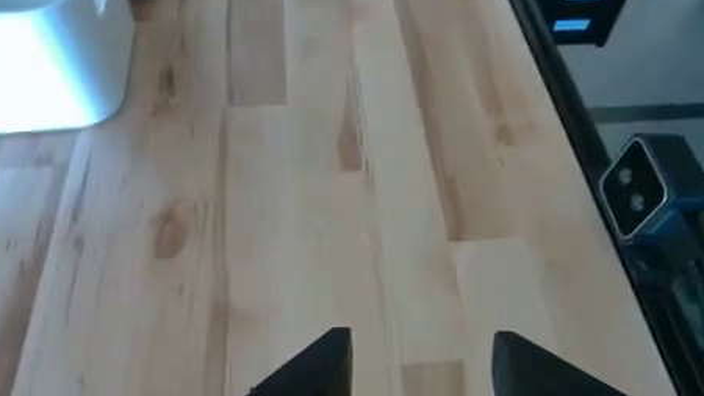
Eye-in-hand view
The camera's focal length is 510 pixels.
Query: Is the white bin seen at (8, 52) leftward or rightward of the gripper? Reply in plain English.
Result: Pretty sure it's left.
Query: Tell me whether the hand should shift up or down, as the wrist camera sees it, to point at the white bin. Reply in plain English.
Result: Camera frame says up.
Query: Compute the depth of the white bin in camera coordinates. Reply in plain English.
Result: 26.8 cm from the camera.
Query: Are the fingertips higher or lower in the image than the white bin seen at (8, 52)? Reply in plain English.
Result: The fingertips are lower in the image.
